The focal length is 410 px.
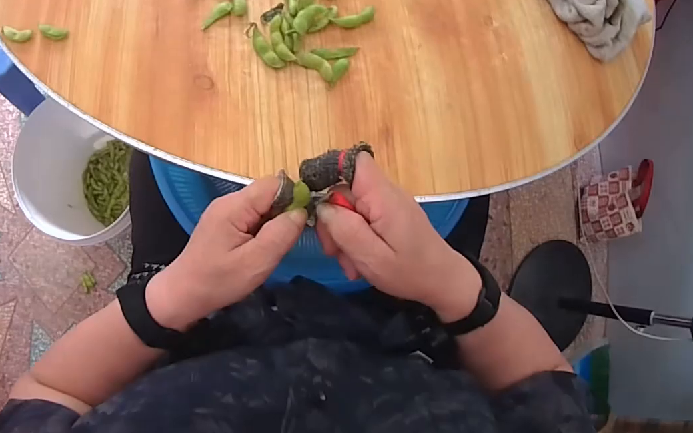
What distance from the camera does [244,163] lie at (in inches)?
12.77

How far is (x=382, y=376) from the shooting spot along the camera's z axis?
262 millimetres

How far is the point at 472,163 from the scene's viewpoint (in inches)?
14.49

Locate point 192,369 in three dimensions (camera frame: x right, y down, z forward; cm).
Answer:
(-9.3, 10.2, 23.9)

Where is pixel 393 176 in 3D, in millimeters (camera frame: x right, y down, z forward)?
(41, -33, 351)

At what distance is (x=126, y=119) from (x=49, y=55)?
11.4 cm

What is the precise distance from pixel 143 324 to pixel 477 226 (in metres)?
0.507

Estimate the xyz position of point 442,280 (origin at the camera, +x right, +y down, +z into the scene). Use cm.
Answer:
(6.9, 4.6, 28.4)

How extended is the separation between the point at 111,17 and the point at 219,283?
0.271 meters

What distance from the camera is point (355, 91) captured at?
13.65 inches

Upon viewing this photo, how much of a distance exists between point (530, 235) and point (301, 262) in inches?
40.06

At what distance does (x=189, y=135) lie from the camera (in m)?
0.316

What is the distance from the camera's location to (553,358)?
0.344 m

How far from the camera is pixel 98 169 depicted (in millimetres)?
938

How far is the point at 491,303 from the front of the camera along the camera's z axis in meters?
0.308

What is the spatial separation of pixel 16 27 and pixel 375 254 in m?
0.406

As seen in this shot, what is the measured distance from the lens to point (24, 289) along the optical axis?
908 millimetres
